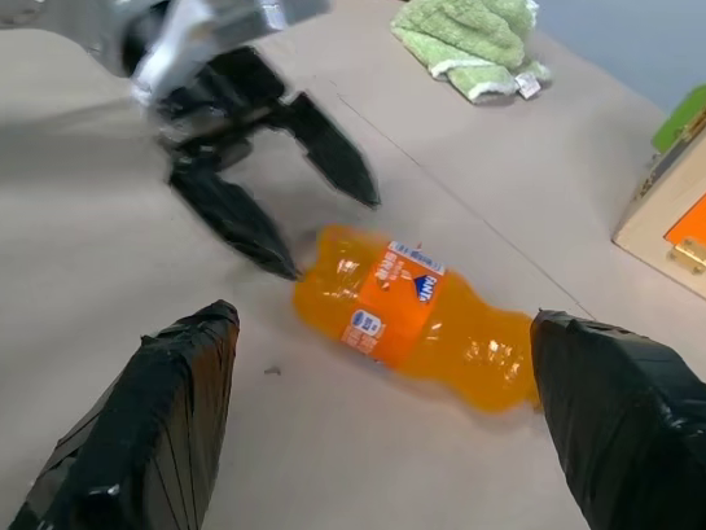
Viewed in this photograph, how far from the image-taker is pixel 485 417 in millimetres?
250

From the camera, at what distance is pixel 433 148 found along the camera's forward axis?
1.377 ft

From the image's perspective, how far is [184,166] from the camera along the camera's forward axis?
9.41 inches

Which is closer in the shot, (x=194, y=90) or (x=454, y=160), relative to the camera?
(x=194, y=90)

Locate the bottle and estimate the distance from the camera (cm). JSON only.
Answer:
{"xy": [421, 314], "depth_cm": 23.7}

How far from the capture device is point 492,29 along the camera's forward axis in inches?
19.62

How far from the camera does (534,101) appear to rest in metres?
0.533

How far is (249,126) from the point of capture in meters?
0.256

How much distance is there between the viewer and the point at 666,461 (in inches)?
2.45

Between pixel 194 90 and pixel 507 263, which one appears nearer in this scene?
pixel 194 90

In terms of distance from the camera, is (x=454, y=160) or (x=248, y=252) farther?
(x=454, y=160)

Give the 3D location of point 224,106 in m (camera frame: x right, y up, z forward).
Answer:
(-0.059, 0.072, 0.234)

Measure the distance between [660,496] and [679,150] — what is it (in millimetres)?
349

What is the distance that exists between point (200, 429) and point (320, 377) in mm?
167

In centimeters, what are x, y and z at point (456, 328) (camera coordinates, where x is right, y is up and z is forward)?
(4.8, -3.0, 24.0)

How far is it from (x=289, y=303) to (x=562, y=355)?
187mm

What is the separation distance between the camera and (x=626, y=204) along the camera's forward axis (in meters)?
0.430

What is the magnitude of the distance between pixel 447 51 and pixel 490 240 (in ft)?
0.769
